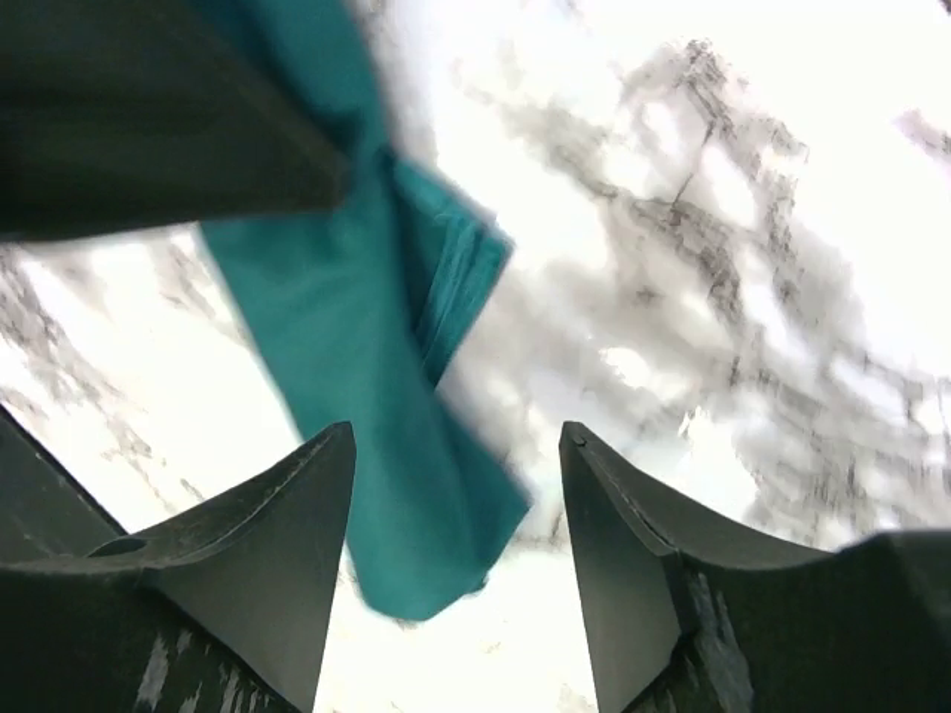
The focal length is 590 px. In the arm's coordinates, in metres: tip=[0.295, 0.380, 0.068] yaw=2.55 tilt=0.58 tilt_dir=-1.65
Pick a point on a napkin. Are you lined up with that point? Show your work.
Napkin: at (372, 357)
Going straight down, the gripper lands at: (505, 368)
Offset right in the image ≈ -0.034 m
Offset up in the image ≈ 0.011 m
Image right, in the arm's axes = (cos(yaw), sin(yaw)) = (cos(2.55), sin(2.55)) = (-0.830, 0.558)
Image up, in the arm's axes = (-sin(yaw), cos(yaw)) = (-0.558, -0.830)
Move = offset right × image right + offset up × image up = -0.034 × (-0.830, 0.558) + 0.011 × (-0.558, -0.830) = (0.022, -0.028) m
New position = tip + move = (0.295, 0.380) + (0.022, -0.028) = (0.317, 0.352) m
Distance to move = √(0.022² + (-0.028)²) = 0.036 m
Lined up (within 0.02 m)? 0.036 ≥ 0.02, so no
